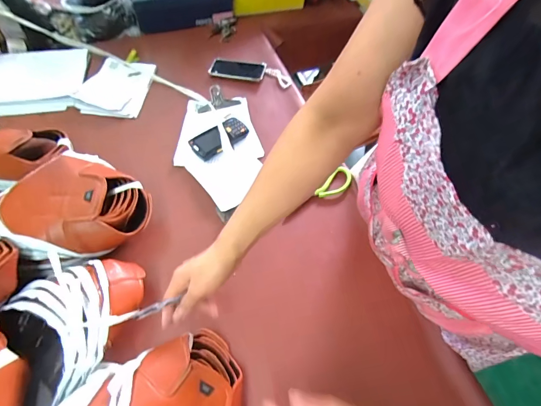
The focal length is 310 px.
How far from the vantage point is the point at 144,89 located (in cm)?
89.5

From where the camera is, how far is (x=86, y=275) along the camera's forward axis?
0.475 m

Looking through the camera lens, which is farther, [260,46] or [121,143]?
[260,46]

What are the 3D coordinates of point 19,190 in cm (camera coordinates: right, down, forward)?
(-45.4, -2.3, 53.8)

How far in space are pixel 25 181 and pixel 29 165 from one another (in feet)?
0.249

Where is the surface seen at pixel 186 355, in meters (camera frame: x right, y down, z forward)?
(-0.116, 0.211, 0.420)

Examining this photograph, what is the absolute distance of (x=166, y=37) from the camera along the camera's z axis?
1.031 m

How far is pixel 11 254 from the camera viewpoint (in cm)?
45.9

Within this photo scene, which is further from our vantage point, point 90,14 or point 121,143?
point 90,14

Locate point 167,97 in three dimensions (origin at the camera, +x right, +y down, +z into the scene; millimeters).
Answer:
(-297, -302, 868)

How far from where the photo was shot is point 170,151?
2.544 feet

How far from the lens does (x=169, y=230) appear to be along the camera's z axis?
25.34 inches

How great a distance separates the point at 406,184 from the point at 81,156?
584 mm

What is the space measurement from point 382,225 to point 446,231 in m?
0.231

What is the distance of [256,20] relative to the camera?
1142mm

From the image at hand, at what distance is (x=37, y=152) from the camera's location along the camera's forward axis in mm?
722

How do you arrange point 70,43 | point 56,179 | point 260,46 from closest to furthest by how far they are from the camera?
point 56,179 < point 70,43 < point 260,46

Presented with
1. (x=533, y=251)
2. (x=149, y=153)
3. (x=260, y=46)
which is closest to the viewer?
(x=533, y=251)

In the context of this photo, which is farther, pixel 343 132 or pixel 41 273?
pixel 41 273

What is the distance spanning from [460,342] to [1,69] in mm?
1329

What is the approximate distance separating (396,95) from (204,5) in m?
1.001

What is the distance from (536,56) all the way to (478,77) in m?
0.030

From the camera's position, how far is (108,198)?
0.566 metres
